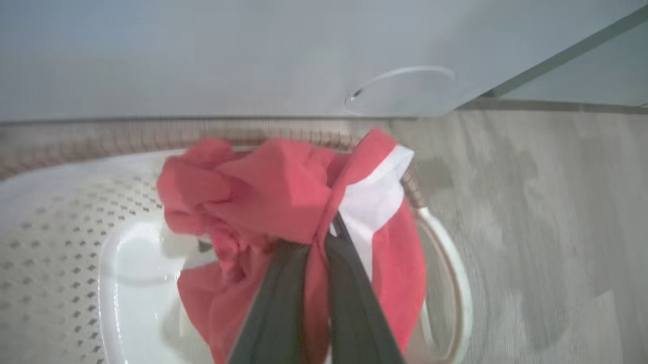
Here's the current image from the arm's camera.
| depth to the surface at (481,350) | 374 mm. |
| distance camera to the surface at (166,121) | 245 mm. |
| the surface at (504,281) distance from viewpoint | 413 mm. |
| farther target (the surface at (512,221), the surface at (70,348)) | The surface at (512,221). |
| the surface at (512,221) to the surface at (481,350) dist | 225 mm. |
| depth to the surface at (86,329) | 226 mm. |
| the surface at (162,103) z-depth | 211 mm. |
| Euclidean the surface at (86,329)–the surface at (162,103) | 229 mm. |
